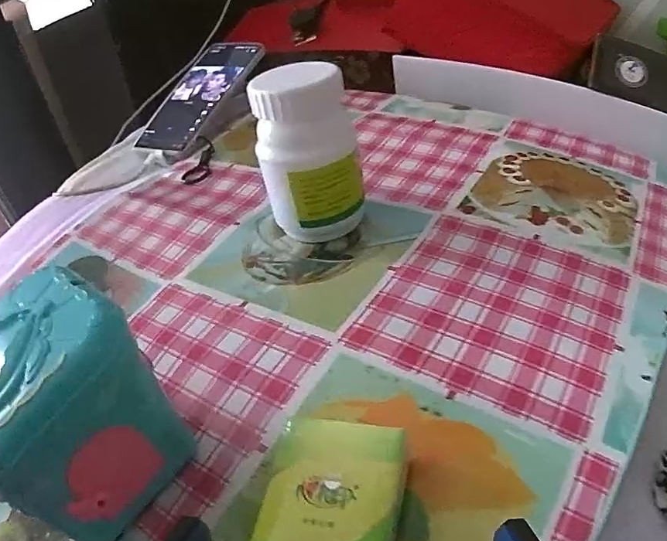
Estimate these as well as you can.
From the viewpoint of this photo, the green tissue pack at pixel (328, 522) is 5 in away.
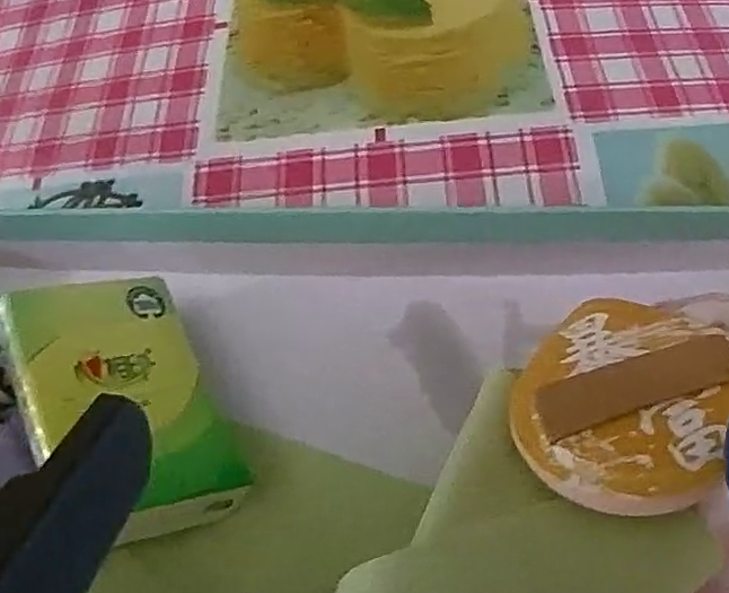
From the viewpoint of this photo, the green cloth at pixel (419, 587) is 5 in away.
